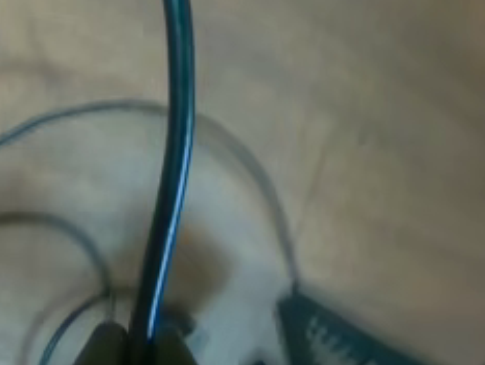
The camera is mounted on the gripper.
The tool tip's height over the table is 23 cm.
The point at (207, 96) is 0 cm above the table.
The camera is 31 cm above the table.
